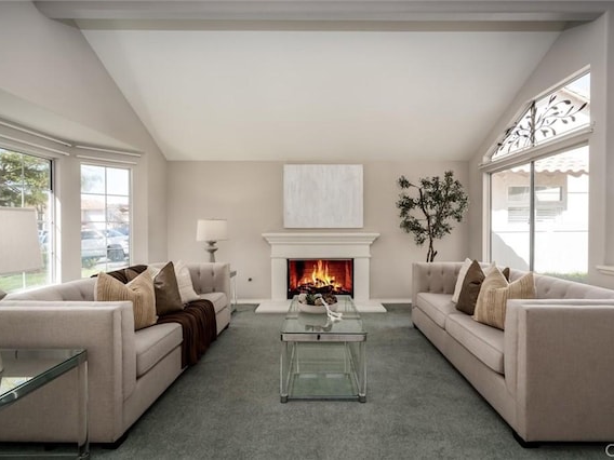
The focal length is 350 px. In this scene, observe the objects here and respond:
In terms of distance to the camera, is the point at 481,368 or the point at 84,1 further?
the point at 84,1

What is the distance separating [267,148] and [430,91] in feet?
8.09

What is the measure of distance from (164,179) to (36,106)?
2.57 metres

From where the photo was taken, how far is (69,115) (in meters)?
3.48

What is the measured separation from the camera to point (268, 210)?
567 centimetres

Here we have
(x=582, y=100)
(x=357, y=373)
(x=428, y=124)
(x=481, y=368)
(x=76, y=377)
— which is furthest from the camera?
(x=428, y=124)

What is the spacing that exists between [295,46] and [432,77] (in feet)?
5.56

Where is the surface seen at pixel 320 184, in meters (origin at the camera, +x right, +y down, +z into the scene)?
(0.22, -0.73, 5.54)

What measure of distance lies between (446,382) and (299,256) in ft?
10.3

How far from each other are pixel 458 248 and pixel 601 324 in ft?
12.9

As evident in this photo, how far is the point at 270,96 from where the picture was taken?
450 centimetres

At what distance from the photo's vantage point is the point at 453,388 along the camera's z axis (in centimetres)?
261

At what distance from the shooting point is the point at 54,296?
2.59 metres

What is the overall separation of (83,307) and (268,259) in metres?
3.69

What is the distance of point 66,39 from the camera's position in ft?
11.2

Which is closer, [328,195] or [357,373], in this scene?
[357,373]

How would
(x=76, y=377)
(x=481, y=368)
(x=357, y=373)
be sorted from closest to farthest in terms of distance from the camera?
(x=76, y=377), (x=481, y=368), (x=357, y=373)

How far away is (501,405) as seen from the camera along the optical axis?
210cm

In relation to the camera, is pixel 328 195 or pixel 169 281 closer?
pixel 169 281

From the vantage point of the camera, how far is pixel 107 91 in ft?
13.5

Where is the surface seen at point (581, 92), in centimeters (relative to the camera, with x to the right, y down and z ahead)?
(278, -140, 341)

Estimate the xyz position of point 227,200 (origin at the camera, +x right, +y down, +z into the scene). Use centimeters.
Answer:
(-128, -48, 570)

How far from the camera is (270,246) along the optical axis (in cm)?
562
